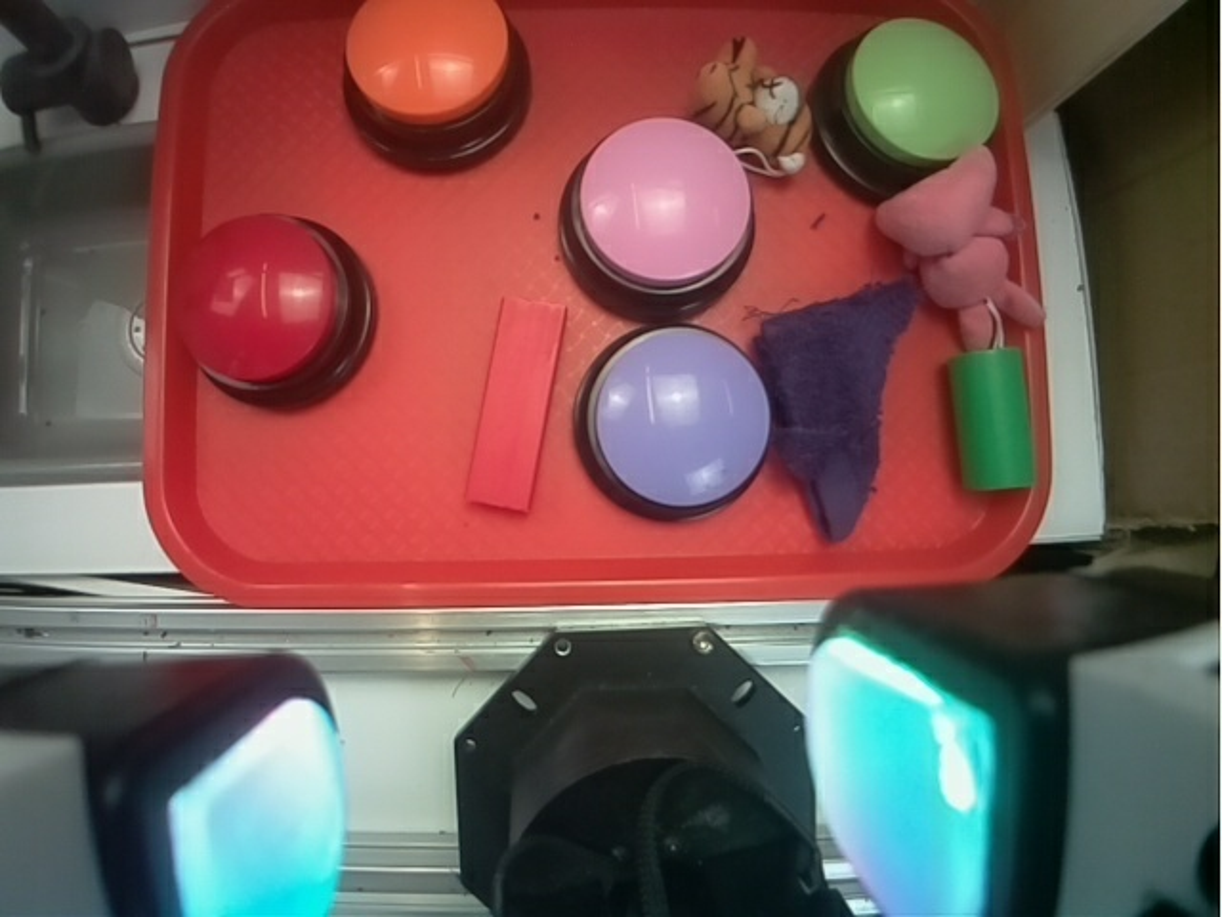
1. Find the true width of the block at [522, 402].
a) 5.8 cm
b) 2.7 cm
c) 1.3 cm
b
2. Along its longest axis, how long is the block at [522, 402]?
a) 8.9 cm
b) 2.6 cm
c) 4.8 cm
a
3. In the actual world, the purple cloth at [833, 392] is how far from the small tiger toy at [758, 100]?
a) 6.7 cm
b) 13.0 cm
b
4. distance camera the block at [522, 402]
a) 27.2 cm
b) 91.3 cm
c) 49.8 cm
a
